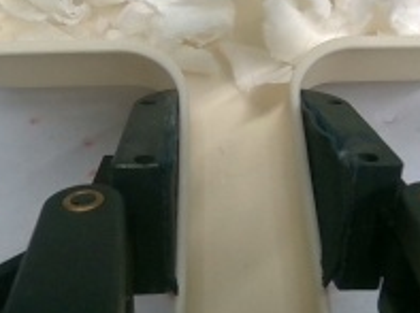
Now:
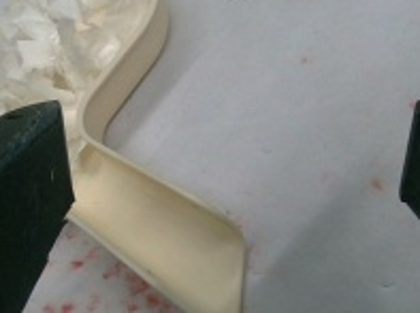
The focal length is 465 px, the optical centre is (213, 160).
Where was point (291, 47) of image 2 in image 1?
out of view
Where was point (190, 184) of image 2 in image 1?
hidden
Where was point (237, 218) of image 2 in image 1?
hidden
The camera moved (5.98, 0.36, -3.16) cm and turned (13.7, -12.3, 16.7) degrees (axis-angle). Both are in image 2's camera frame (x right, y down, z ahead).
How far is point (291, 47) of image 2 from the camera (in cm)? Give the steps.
Same point in image 1: out of view, so can't triangulate
Depth: about 17.1 cm
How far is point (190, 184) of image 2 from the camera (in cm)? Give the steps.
Same point in image 1: hidden, so can't triangulate
Depth: about 15.9 cm
